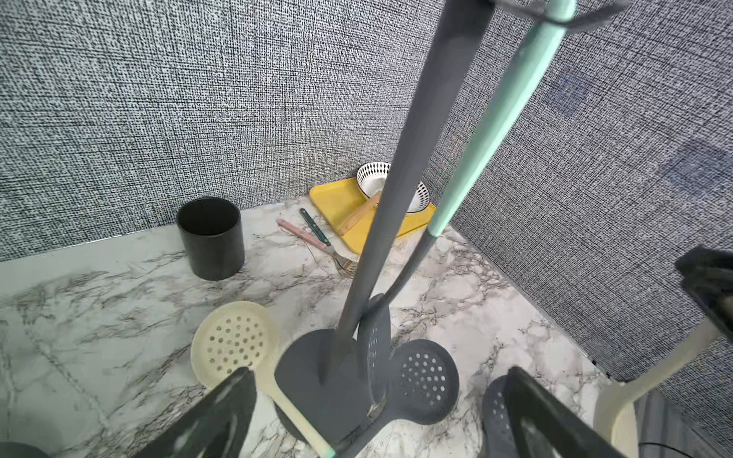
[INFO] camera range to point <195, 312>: 36.2 centimeters
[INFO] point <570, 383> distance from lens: 46.5 centimeters
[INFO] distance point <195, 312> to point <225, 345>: 8.3 centimeters
